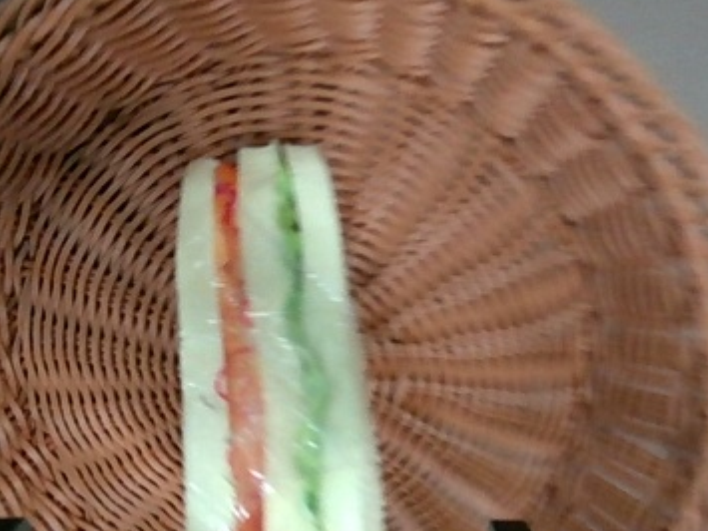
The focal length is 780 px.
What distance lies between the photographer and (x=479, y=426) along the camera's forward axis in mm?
290

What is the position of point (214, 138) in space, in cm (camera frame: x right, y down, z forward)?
(-4.9, -4.4, 27.0)

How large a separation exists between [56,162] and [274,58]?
0.09m

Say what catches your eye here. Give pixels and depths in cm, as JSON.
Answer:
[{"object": "reddish-brown wicker basket", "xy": [557, 276], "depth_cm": 27.8}, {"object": "sandwich", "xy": [274, 416], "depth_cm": 20.5}]

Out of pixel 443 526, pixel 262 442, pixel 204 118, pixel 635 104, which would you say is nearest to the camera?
pixel 262 442

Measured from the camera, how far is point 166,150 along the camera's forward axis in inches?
10.72

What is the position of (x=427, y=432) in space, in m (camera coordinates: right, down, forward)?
(0.028, 0.063, 0.292)

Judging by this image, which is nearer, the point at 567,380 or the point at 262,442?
the point at 262,442

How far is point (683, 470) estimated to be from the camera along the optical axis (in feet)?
0.82

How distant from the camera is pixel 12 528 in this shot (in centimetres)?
13.8

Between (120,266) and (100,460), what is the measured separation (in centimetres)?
8.0

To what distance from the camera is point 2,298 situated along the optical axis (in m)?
0.29

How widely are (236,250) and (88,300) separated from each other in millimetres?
85

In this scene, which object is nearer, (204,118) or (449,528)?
(204,118)

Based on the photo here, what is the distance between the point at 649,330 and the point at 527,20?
10.9cm

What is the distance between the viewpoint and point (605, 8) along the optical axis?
0.886 feet

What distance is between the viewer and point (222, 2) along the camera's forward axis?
0.782 ft

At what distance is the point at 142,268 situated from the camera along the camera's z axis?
281mm
